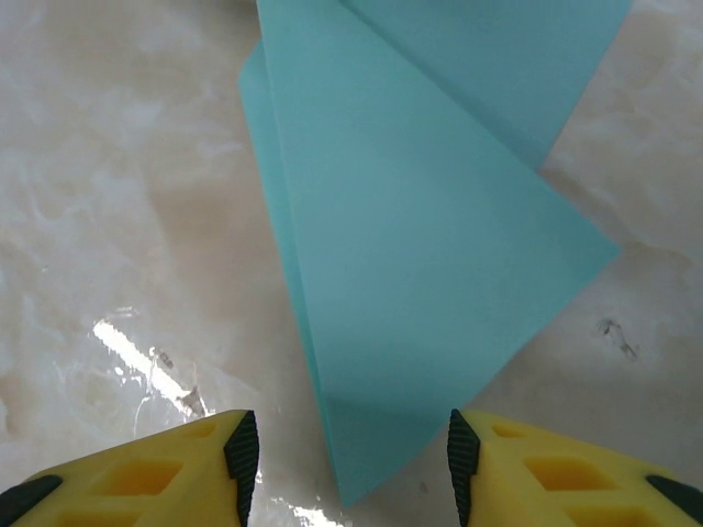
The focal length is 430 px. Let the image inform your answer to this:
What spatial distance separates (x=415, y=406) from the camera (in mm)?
124

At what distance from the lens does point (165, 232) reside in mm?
137

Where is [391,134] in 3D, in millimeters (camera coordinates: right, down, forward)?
(12, -40, 130)

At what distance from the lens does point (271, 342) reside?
0.13 meters

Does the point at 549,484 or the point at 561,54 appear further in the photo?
the point at 561,54

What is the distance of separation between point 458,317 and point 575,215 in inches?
1.82

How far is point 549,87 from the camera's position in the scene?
13.3 centimetres

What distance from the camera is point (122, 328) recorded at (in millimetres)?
134

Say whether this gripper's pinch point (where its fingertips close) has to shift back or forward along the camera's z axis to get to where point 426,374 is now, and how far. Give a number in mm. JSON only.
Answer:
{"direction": "forward", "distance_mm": 31}

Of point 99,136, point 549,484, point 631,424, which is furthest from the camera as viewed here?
point 99,136

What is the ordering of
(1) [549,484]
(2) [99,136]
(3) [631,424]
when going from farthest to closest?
(2) [99,136] > (3) [631,424] > (1) [549,484]

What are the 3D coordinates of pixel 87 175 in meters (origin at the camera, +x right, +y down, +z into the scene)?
(-0.087, -0.031, 0.141)

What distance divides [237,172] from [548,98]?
100 millimetres

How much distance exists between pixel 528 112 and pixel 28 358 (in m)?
0.17

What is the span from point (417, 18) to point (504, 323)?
10.0 centimetres

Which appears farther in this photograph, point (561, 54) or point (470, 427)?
point (561, 54)

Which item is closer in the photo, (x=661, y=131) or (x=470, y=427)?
(x=470, y=427)

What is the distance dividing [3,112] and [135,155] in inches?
2.00

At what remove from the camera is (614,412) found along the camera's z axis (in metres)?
0.12

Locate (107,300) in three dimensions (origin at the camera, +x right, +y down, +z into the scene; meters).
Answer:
(-0.077, 0.010, 0.135)

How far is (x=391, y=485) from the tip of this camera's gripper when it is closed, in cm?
4.1

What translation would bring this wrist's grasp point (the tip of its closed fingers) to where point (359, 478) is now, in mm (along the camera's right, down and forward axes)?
(2, 25, 29)

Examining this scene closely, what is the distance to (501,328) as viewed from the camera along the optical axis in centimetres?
12.5

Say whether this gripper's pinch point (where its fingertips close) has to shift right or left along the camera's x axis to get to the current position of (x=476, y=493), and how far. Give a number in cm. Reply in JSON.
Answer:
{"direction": "right", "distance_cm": 2.1}

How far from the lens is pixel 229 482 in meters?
0.08

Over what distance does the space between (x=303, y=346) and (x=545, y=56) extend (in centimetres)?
11.7

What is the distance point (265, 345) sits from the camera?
5.12 inches
